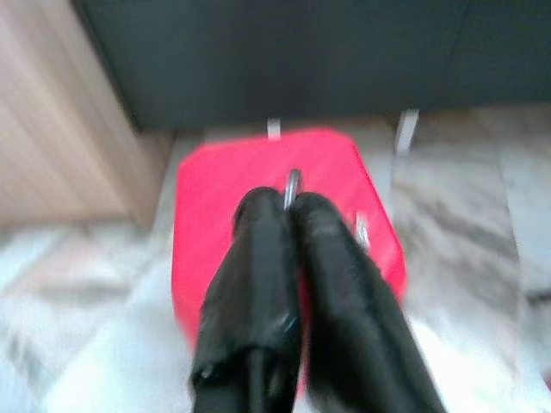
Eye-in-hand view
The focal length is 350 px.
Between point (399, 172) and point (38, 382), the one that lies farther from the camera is point (399, 172).
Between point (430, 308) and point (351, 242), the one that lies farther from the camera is point (430, 308).
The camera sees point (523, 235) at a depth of 35 inches.
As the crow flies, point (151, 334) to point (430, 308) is 25 inches.
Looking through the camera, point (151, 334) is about 32 inches away.
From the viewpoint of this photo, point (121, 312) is 33 inches away.
